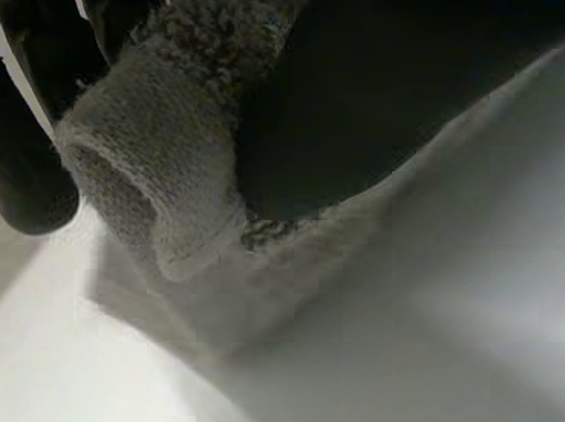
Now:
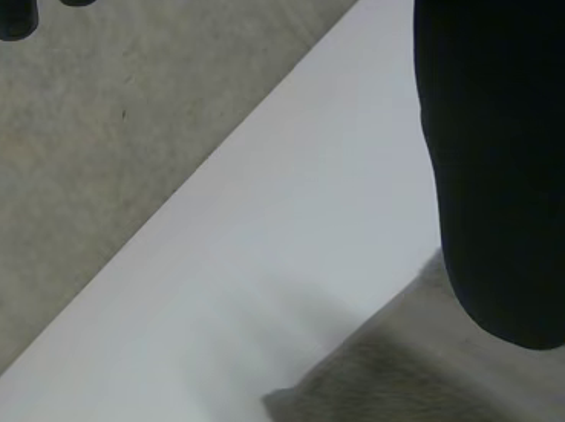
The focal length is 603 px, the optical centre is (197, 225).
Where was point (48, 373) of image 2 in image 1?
out of view
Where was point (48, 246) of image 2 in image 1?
out of view
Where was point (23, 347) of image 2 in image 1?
out of view
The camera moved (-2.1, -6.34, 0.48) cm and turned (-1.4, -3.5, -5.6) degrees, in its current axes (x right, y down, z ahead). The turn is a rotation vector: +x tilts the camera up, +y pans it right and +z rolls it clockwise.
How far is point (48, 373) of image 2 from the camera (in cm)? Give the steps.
Same point in image 1: out of view, so can't triangulate
Depth by eye ≈ 57.4 cm
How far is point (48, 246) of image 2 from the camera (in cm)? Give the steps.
Same point in image 1: out of view, so can't triangulate
Depth by eye ≈ 64.9 cm
